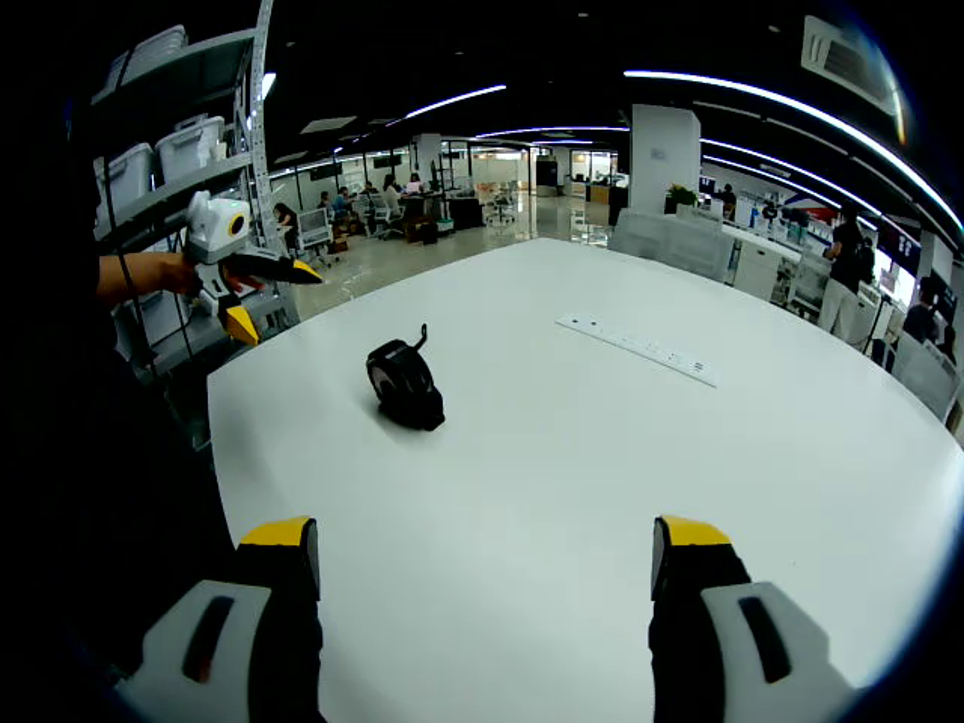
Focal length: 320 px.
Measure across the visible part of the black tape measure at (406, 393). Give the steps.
Actual span ≈ 9.8 cm
Edge pixels: (394, 340), (414, 427)
Span in pixels = √((414 - 394)² + (427 - 340)²) = 89 px
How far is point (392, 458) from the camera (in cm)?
31.5
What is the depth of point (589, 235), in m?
4.327
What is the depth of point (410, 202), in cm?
442.1
